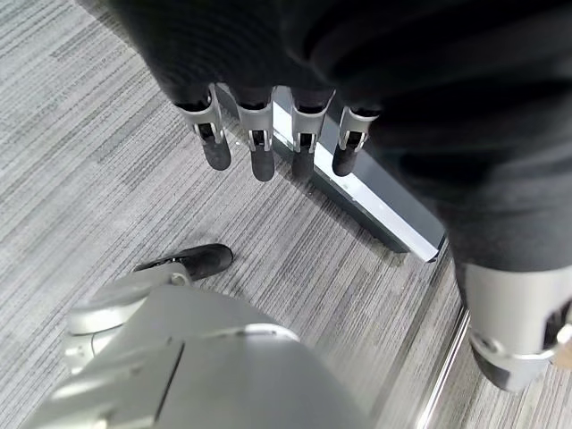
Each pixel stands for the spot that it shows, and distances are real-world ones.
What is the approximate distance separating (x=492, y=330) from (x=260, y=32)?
0.095 metres

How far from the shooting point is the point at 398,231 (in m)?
0.567

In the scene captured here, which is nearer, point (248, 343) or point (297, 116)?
point (248, 343)

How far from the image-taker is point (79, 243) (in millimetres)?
512

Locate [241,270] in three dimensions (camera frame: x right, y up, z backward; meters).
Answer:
(-0.106, -0.083, -0.586)

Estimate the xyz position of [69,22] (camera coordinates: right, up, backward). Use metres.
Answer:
(-0.442, 0.412, -0.548)

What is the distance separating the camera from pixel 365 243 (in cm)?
67.6

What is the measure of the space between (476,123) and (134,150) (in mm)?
624

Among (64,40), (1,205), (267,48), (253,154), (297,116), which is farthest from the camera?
(64,40)

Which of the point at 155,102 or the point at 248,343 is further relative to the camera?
the point at 155,102

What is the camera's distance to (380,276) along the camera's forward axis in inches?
26.60

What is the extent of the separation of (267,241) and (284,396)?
0.537m

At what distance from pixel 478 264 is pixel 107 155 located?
2.081 ft

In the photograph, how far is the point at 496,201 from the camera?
0.187 feet

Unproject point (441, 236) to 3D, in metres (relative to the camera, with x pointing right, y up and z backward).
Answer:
(0.312, -0.012, -0.584)

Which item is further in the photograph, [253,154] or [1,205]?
[1,205]

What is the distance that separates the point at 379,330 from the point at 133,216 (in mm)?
583

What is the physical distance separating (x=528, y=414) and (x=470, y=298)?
1025 mm

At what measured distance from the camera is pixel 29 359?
472mm

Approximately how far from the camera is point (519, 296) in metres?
0.067

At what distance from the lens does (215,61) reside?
7.0 centimetres

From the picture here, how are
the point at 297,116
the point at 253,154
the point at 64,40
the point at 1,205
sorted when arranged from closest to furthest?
the point at 297,116, the point at 253,154, the point at 1,205, the point at 64,40

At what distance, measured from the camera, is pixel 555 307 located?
0.066 metres
